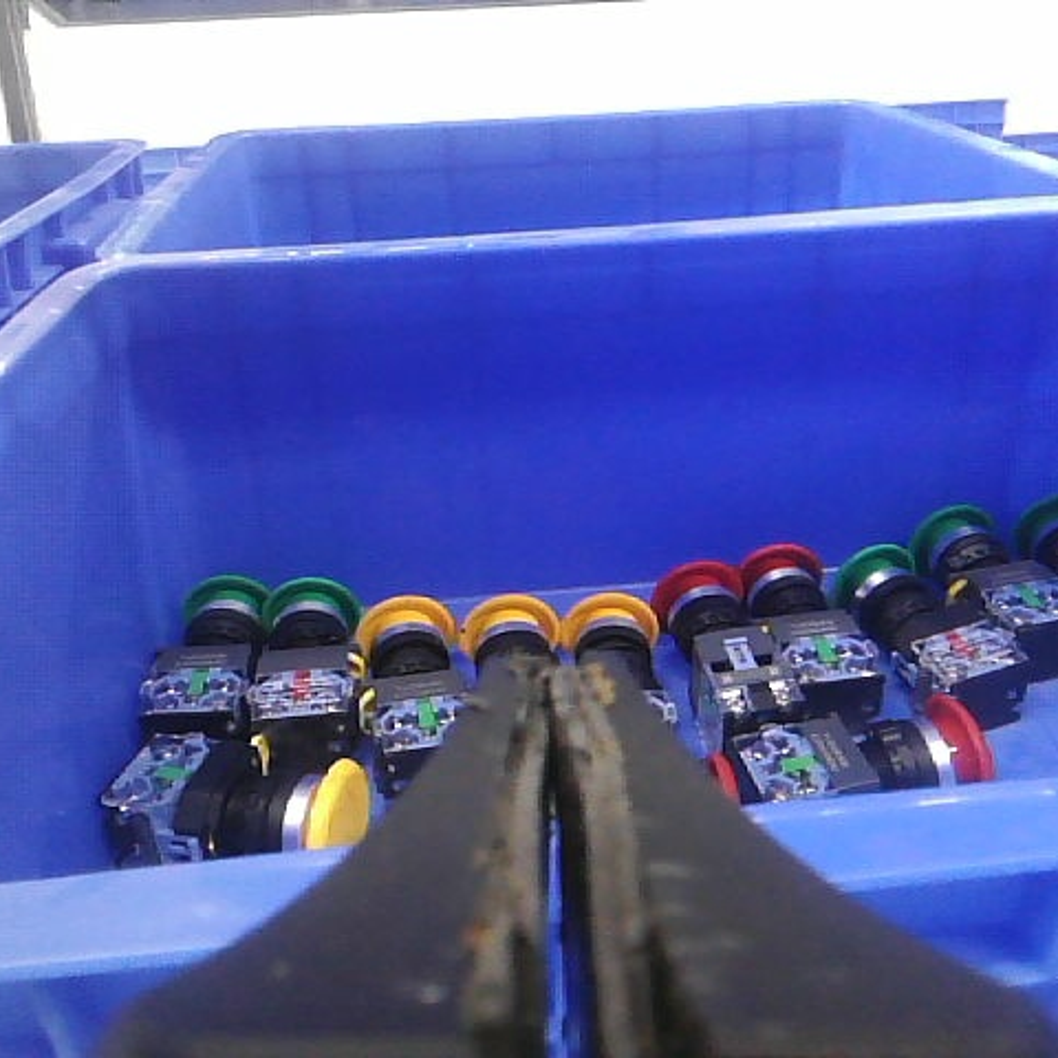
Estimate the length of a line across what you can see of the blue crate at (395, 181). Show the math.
Real span ~ 42.7 cm
Opposite edges: (158, 196), (998, 143)
Apparent span = sqrt((998 - 158)**2 + (196 - 143)**2) = 842 px
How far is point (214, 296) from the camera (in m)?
0.406
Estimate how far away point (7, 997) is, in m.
0.139
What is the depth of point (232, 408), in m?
0.425
